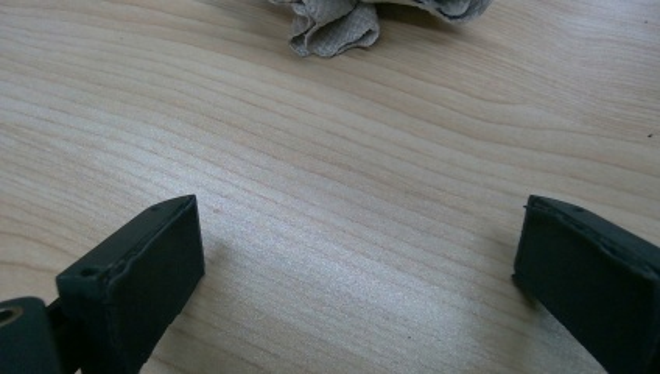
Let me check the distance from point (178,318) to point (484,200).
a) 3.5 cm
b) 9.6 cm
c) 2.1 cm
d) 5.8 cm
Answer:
b)
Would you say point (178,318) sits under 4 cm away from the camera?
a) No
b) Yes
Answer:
a)
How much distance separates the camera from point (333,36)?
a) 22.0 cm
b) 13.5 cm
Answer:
b)
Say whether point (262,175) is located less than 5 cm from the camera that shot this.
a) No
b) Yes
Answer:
a)
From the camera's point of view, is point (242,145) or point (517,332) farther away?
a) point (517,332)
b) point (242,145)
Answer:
b)
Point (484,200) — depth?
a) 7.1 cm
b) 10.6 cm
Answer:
b)
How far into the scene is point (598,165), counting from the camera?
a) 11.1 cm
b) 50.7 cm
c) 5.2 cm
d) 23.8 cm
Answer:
a)
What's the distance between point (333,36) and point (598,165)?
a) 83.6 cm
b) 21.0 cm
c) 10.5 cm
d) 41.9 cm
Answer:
c)
